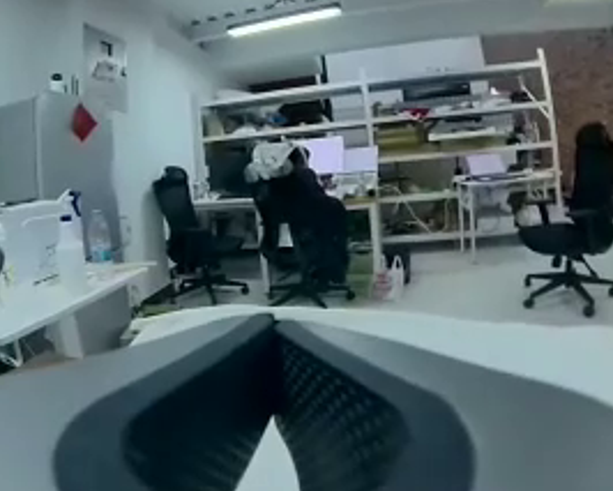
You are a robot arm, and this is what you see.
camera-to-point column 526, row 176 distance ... 9.5 feet
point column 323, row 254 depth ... 7.6 feet
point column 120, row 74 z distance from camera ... 6.9 feet
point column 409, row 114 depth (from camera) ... 10.6 feet
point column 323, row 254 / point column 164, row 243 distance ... 4.6 feet
